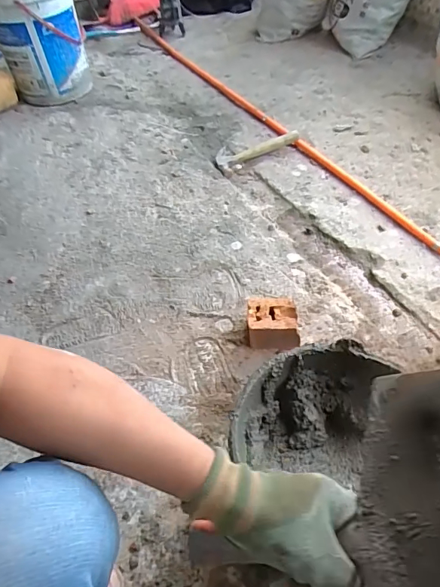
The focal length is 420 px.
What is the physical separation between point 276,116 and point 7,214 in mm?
908

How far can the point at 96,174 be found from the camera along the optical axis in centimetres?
120.3

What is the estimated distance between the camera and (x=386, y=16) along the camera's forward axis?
1683mm

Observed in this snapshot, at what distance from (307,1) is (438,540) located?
1.989 metres

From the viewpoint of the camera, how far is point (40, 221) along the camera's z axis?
1.069 m

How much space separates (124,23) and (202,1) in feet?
1.498

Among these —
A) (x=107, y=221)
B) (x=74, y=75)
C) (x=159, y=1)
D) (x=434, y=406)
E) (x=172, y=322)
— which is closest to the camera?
(x=434, y=406)

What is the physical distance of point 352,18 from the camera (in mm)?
1718

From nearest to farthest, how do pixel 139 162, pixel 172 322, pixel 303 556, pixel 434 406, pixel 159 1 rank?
pixel 303 556 < pixel 434 406 < pixel 172 322 < pixel 139 162 < pixel 159 1

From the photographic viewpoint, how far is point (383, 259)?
100.3 centimetres

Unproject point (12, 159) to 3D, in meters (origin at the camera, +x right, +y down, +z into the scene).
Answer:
(-0.620, -0.401, 1.279)

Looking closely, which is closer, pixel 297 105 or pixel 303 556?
pixel 303 556

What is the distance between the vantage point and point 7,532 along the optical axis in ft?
0.865

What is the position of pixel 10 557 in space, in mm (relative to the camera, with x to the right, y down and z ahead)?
(-126, 159, 256)

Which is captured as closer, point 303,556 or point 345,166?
point 303,556

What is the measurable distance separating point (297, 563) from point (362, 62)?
1.901 metres

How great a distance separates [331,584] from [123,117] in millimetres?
1407

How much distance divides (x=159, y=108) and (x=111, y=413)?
1.368 m

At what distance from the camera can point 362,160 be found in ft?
4.123

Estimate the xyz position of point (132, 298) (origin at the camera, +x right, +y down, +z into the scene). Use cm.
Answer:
(-18.8, 1.1, 91.0)

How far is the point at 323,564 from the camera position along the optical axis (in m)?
0.303

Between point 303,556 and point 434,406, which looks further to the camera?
point 434,406

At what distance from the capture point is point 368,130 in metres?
1.362
